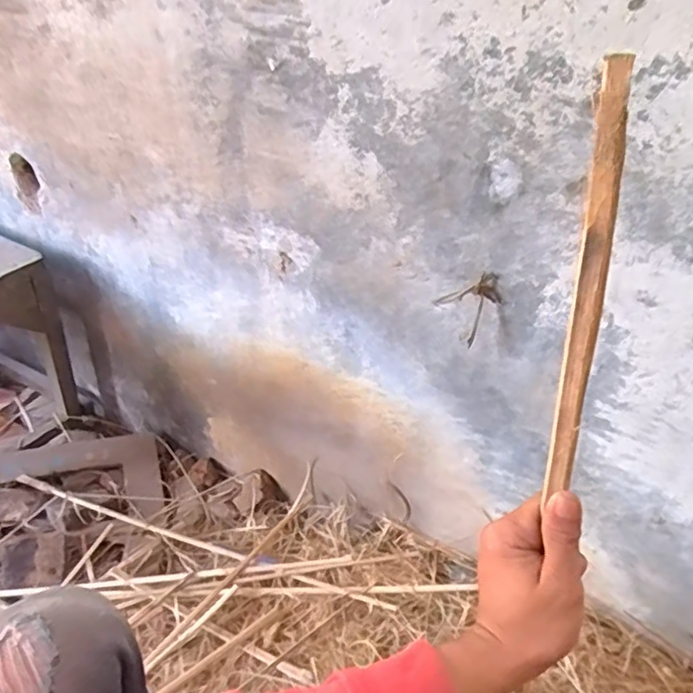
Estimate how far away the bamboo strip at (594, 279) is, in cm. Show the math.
Edge pixels: (623, 54), (560, 491)
True size ≈ 22.4 cm
Size in the image = √((623 - 560)² + (491 - 54)²) = 442 px
Focal length ≈ 590 px
Depth = focal length × true size / size in the image = 590 × 22.4 / 442 = 29.9 cm
